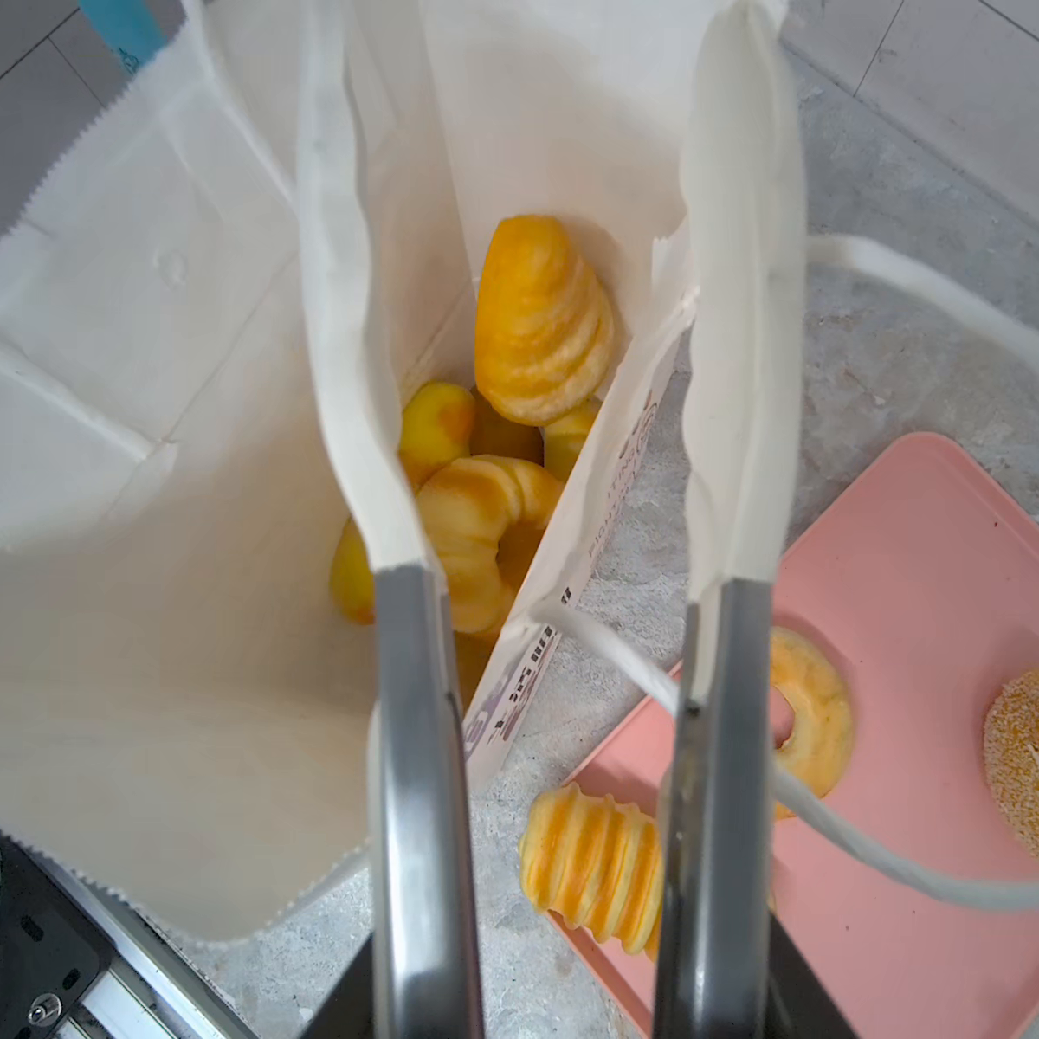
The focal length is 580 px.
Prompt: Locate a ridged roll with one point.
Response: (542,324)

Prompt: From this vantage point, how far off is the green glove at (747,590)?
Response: I'd need a view that shows the green glove, and this one doesn't.

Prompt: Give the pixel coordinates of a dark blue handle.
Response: I can't answer that: there isn't a dark blue handle in the photo.

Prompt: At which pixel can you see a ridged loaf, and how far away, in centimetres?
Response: (590,862), 30.8 cm

